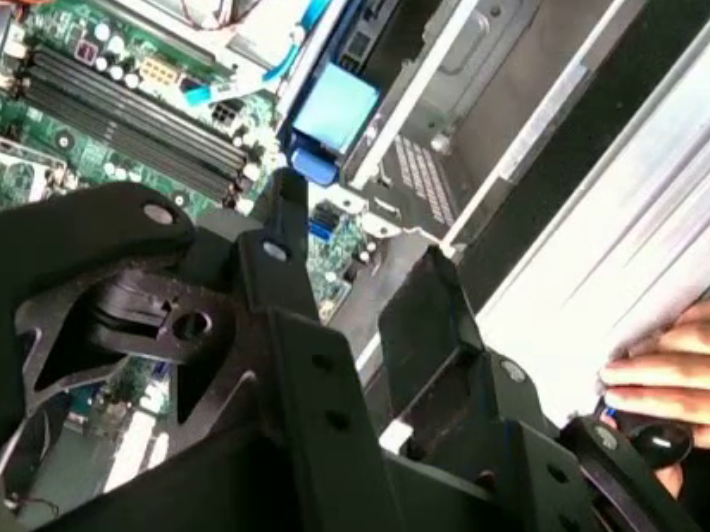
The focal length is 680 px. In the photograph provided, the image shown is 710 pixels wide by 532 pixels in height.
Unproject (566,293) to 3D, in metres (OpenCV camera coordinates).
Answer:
(0.140, 0.019, 0.464)

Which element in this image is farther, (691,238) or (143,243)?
(691,238)

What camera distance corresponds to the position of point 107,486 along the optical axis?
408mm

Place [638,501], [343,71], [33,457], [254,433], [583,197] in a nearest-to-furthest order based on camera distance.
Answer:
[254,433]
[638,501]
[343,71]
[33,457]
[583,197]

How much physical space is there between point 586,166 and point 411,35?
7.5cm

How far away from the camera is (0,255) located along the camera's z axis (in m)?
0.082

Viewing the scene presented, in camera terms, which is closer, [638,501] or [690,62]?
[638,501]

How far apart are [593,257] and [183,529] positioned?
1.388ft

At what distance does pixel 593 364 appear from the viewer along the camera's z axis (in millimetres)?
490

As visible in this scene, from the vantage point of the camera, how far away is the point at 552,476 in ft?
0.317

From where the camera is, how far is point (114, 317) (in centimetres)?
10.2

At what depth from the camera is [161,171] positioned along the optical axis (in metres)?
0.394

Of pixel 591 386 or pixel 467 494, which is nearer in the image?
pixel 467 494

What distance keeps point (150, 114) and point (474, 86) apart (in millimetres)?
183

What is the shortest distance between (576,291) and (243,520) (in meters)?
0.423

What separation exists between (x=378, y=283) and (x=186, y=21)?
0.178 m

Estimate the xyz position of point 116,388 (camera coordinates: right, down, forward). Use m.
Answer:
(-0.167, 0.086, 0.464)

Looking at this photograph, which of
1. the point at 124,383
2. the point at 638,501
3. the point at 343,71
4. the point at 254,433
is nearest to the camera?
the point at 254,433

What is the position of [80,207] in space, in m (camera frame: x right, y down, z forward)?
(-0.040, -0.009, 0.098)

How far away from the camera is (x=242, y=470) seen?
0.077 meters

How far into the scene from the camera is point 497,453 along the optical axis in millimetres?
102

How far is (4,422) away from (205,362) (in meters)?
0.048

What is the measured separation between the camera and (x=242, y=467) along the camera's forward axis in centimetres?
7.7
